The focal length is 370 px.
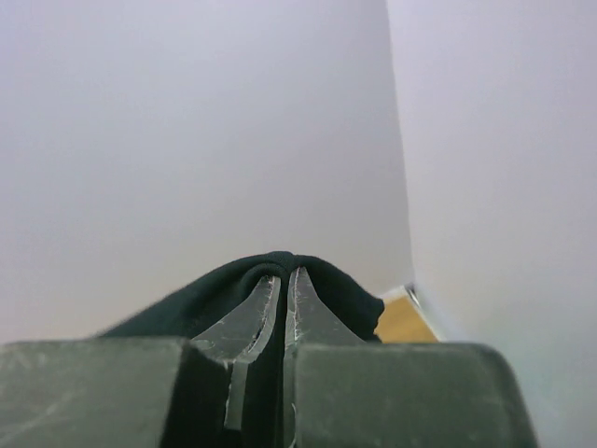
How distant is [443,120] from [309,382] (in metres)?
0.561

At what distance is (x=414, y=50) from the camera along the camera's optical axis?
0.531 metres

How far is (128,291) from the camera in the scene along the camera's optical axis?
673 mm

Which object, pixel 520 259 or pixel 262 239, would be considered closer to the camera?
pixel 520 259

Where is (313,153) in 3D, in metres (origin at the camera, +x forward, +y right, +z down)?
(0.617, 0.023, -0.122)

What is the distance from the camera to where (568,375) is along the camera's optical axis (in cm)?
43.5

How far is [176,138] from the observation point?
1.816 ft

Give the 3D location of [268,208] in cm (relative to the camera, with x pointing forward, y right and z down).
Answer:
(65.2, -5.7, -3.2)

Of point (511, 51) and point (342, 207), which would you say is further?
point (342, 207)

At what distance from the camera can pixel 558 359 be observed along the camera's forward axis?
44.5cm

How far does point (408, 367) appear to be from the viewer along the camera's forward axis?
3.2cm

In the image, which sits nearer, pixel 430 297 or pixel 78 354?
pixel 78 354

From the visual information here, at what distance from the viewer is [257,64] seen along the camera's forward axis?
20.76 inches

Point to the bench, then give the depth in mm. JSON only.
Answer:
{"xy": [403, 322], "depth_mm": 791}

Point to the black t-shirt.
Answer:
(205, 299)

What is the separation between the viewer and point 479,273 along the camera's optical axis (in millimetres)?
568

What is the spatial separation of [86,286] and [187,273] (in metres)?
0.173

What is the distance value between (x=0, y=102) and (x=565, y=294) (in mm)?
726

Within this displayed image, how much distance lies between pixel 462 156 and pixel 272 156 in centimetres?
28.6
